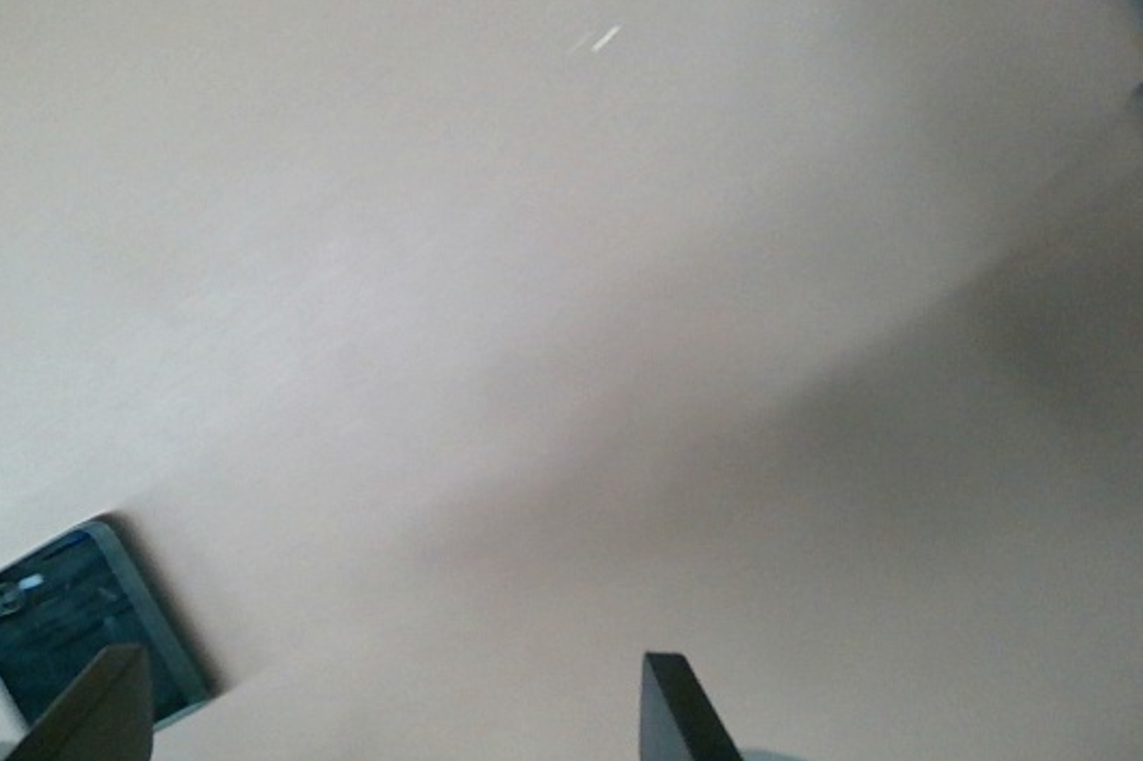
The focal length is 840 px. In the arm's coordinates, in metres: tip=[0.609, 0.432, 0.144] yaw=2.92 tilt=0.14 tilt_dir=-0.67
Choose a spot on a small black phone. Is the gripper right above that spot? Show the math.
Small black phone: pixel (44, 615)
Where the gripper would land: (475, 505)
Offset right in the image ~ -0.170 m
Offset up in the image ~ -0.045 m
Image right, in the arm's axes = (cos(yaw), sin(yaw)) = (cos(2.92), sin(2.92)) = (-0.976, 0.220)
Image up, in the arm's axes = (-sin(yaw), cos(yaw)) = (-0.220, -0.976)
Move = offset right * image right + offset up * image up = -0.170 * (-0.976, 0.220) + (-0.045) * (-0.220, -0.976) = (0.176, 0.007) m
Goal = tip + move = (0.609, 0.432) + (0.176, 0.007) = (0.785, 0.439) m
Length of the move = sqrt(0.176**2 + 0.007**2) = 0.176 m
Lined up (within 0.02 m)? 0.176 >= 0.02, so no
